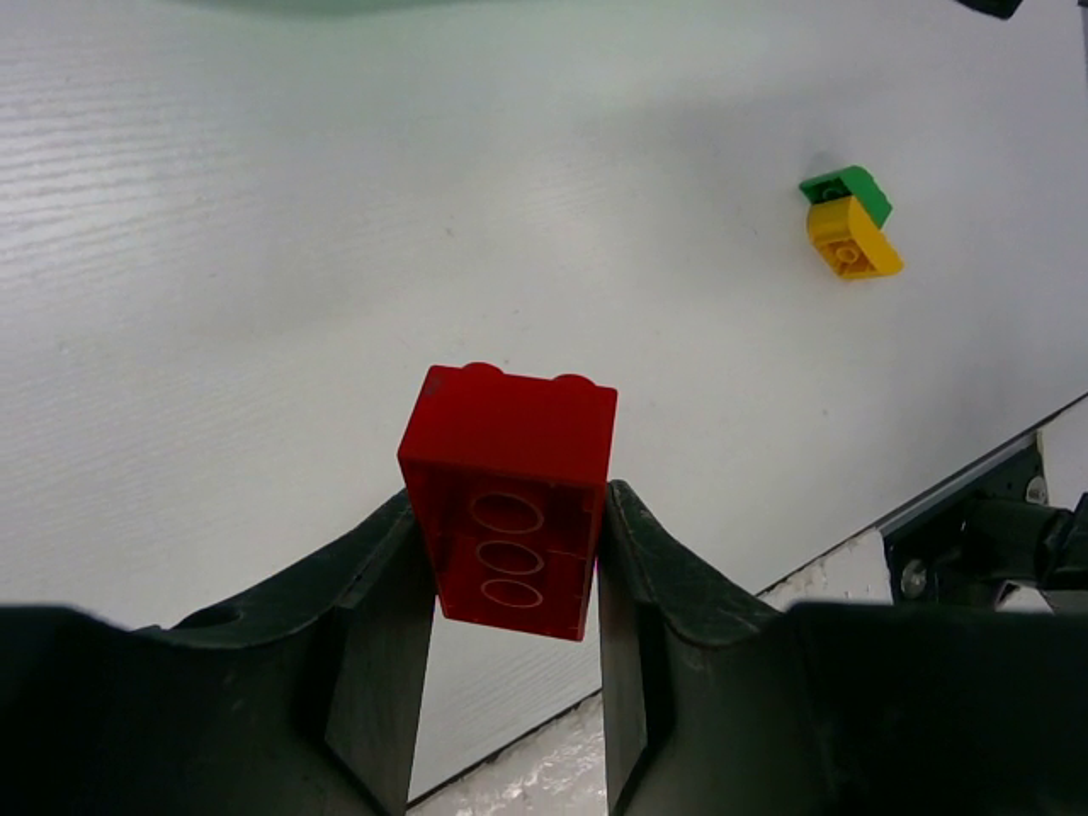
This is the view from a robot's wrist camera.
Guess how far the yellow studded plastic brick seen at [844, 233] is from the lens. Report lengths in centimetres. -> Around 40.1 centimetres.
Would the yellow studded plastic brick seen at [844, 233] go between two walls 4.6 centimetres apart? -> Yes.
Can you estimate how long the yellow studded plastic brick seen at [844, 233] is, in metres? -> Around 0.056 metres.
